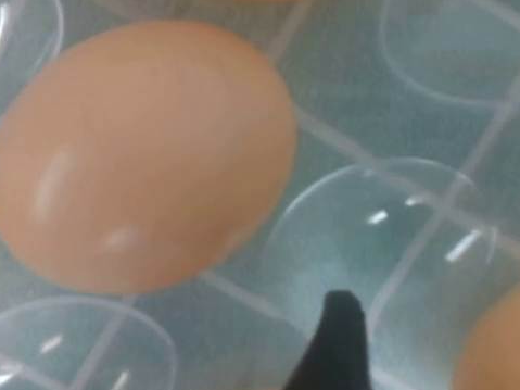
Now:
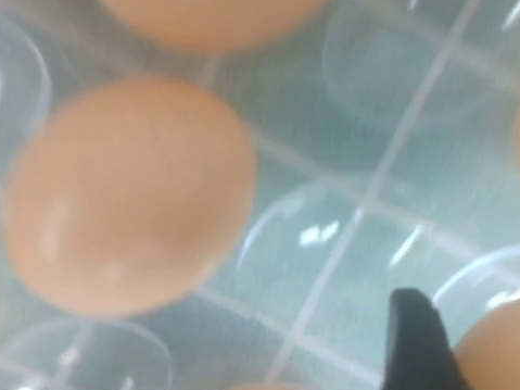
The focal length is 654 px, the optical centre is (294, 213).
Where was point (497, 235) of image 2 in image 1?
out of view
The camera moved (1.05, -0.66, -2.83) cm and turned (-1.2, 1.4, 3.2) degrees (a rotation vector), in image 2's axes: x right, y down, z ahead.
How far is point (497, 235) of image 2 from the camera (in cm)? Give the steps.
Same point in image 1: out of view, so can't triangulate
Estimated depth ≈ 17.9 cm
